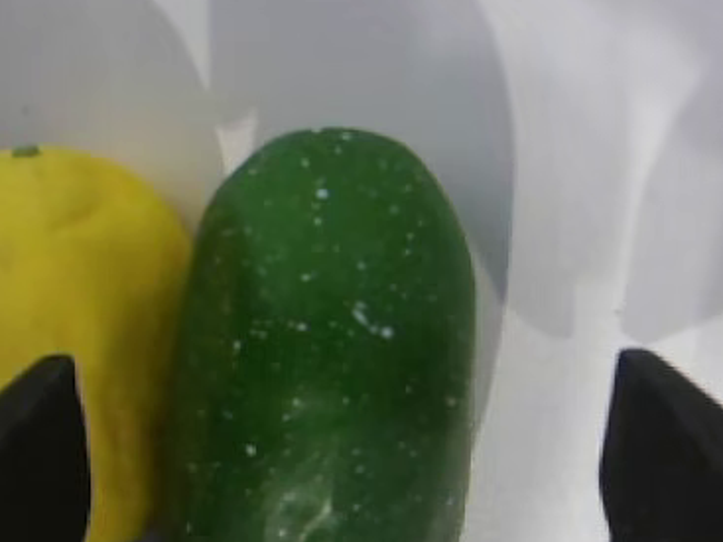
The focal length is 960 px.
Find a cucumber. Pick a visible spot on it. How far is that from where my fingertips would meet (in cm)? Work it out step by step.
Where the fingertips would meet: at (338, 419), depth: about 12.1 cm
Cucumber: at (318, 430), depth: about 12.1 cm
Forward = object depth - fingertip depth = 12.1 - 12.1 = 0.0 cm
Right of the fingertips: about -0.2 cm
Down from the fingertips: about 0.1 cm
Total distance = sqrt(forward^2 + right^2 + down^2) = sqrt(0.0^2 + (-0.2)^2 + 0.1^2) = 0.2 cm
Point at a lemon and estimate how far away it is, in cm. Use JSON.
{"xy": [34, 253], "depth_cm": 13.8}
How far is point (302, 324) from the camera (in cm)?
11.9
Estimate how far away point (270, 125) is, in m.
0.15
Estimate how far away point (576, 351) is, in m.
0.14
